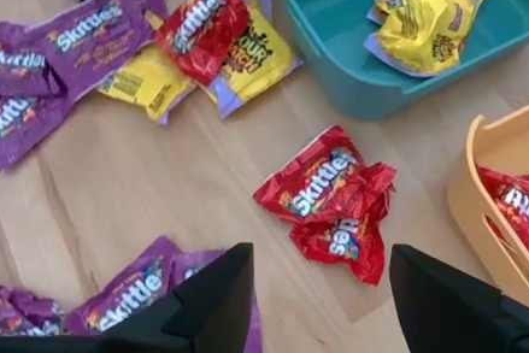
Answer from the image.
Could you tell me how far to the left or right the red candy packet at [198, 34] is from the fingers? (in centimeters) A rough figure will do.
left 7 cm
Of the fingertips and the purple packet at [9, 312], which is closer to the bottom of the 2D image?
the purple packet at [9, 312]
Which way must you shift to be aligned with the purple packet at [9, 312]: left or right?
left
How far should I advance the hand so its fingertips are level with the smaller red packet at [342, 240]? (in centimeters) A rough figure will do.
13 cm
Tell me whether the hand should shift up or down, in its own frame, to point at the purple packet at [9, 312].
down
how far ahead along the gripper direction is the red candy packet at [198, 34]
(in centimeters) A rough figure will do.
21 cm
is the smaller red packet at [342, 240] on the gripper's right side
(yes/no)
yes
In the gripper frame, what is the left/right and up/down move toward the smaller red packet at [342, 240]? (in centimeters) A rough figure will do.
right 3 cm; down 7 cm
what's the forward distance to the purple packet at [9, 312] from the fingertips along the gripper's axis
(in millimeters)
113 mm
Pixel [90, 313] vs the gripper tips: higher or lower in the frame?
lower
